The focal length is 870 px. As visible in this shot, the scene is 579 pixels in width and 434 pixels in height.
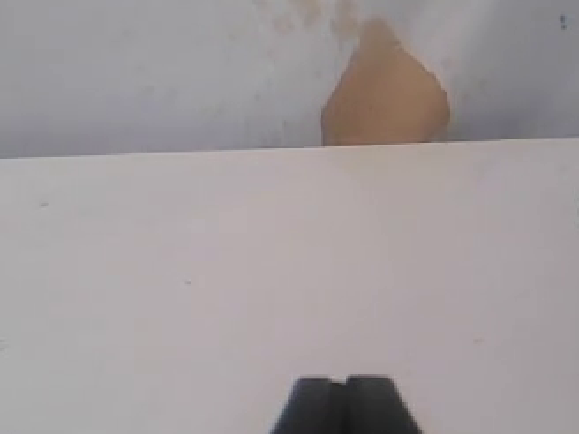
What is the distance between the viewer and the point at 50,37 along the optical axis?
75.5 centimetres

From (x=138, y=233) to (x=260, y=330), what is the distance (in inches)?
6.48

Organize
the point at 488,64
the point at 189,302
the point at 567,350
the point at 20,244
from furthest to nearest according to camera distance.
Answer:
the point at 488,64
the point at 20,244
the point at 189,302
the point at 567,350

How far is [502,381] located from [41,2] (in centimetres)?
51.0

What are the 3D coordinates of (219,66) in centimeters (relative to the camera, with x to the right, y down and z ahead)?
(-6.1, -13.1, 75.6)

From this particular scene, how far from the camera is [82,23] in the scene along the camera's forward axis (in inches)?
29.43

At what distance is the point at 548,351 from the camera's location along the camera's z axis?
46.1cm

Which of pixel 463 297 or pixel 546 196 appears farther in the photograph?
pixel 546 196

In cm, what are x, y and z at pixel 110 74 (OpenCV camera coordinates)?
(-15.6, -12.4, 76.6)

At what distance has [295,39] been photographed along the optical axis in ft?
2.428

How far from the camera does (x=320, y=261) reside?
568 millimetres

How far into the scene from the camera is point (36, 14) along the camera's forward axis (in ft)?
2.448

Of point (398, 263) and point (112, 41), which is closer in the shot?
point (398, 263)

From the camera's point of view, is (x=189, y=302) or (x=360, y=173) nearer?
(x=189, y=302)

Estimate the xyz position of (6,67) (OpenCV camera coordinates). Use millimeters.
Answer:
(-246, -130, 771)

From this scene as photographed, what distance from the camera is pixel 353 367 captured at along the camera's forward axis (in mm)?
462

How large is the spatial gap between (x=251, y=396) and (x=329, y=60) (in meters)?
0.379

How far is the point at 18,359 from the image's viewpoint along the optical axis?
49.7 centimetres

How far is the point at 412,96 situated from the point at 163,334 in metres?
0.353

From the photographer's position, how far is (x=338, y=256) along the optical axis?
0.571 metres

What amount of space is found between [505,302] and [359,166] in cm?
23.0

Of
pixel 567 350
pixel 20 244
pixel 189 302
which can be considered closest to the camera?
pixel 567 350

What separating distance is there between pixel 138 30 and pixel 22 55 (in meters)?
0.106
